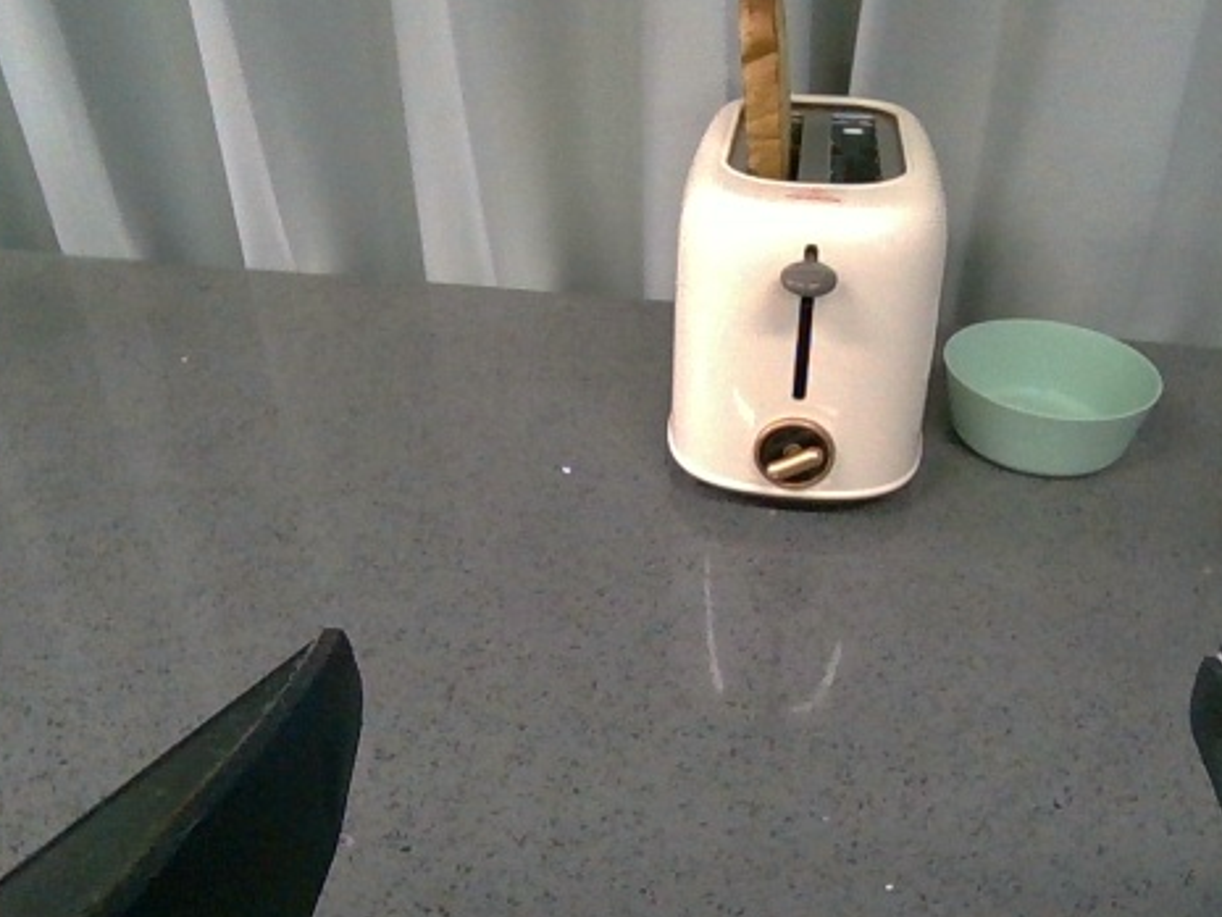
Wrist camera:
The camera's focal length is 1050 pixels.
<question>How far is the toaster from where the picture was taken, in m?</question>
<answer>In this image, the depth of the toaster is roughly 0.451 m.</answer>
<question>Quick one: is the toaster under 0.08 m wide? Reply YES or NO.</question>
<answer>NO</answer>
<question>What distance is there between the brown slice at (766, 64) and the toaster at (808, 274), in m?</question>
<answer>The brown slice at (766, 64) and the toaster at (808, 274) are 0.123 m apart.</answer>
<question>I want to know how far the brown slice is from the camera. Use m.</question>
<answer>The image puts the brown slice at a depth of 0.503 m.</answer>
